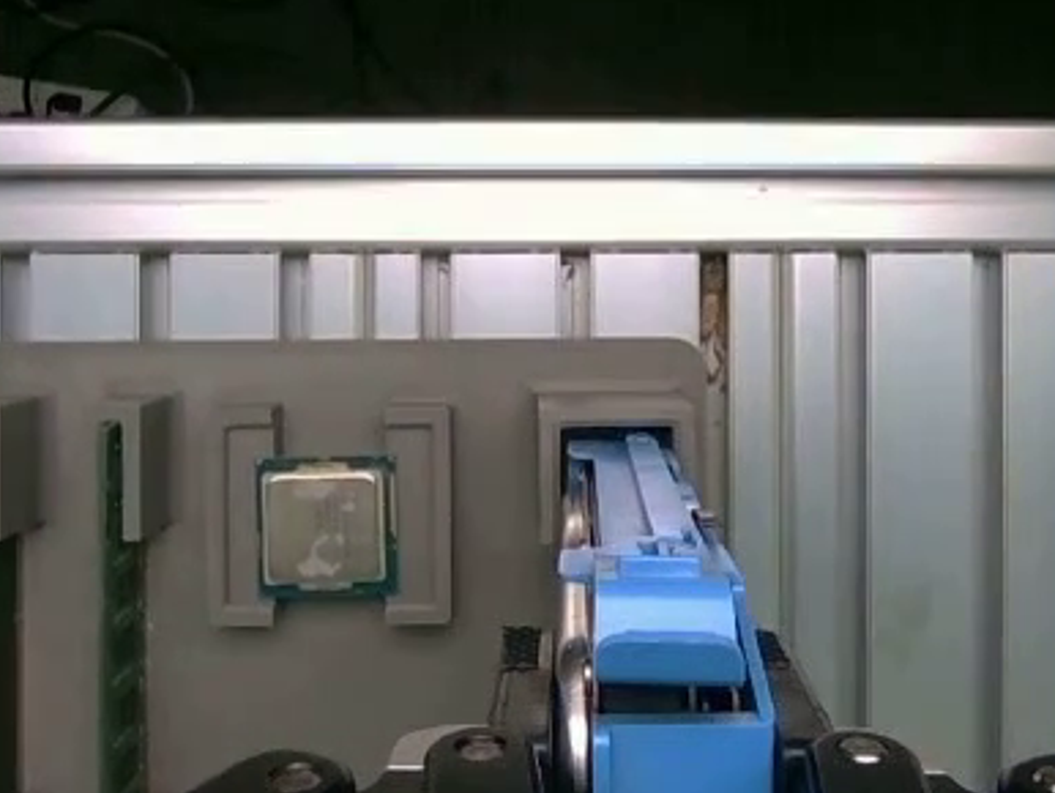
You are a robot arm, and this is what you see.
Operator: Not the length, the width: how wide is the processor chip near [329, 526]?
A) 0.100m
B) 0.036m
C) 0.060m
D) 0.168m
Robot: B
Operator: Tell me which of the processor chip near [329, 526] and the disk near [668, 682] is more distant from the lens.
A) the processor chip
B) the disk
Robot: A
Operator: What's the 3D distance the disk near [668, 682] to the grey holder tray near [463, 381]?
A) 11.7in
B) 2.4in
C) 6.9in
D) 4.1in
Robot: C
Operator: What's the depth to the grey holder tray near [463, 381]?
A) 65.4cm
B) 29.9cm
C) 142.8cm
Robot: B
